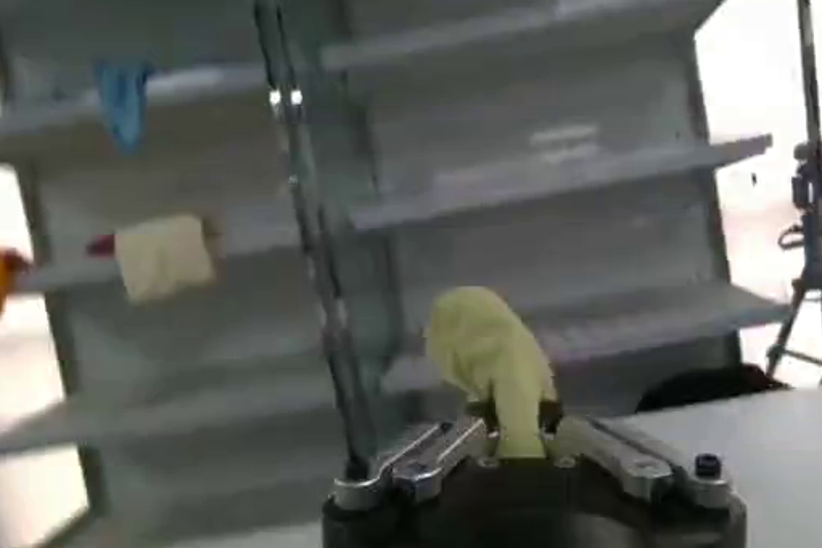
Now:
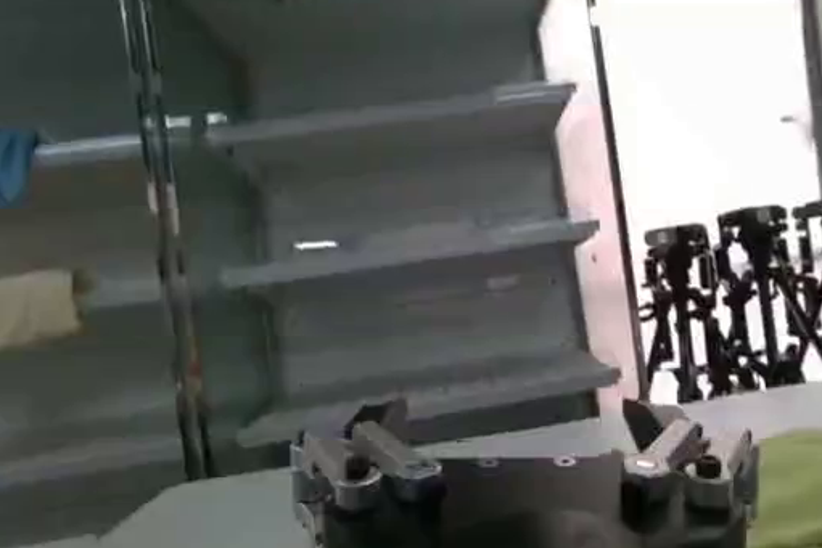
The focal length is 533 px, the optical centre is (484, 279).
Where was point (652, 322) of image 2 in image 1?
[798, 249]
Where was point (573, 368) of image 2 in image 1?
[731, 304]
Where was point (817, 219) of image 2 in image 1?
out of view
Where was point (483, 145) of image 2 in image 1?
[610, 53]
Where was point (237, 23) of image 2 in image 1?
out of view
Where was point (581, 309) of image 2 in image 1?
[719, 236]
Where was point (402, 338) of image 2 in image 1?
[526, 273]
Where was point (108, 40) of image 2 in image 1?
out of view
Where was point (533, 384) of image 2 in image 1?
[692, 323]
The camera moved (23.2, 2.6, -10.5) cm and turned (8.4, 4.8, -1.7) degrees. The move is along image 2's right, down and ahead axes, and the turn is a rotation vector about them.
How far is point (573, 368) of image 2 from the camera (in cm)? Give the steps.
Same point in image 1: (731, 304)
Lens distortion: small
With the camera's turn undone = (731, 304) rotated by (-8.4, -4.8, 1.7) degrees = (681, 388)
Shift in x = 681 - 573 = 108 px
Pixels from centre = 681 - 484 = 197 px
Depth = (focal length × move right - pixels from centre × move ahead) / shift = (533 × 23.2 - 197 × (-10.5)) / 108 = (12365.6 - (-2068.5)) / 108 = 14434.1 / 108 = 133.6 cm
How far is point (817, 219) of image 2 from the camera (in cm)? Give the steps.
Same point in image 1: out of view, so can't triangulate
Estimated depth ≈ 158.7 cm
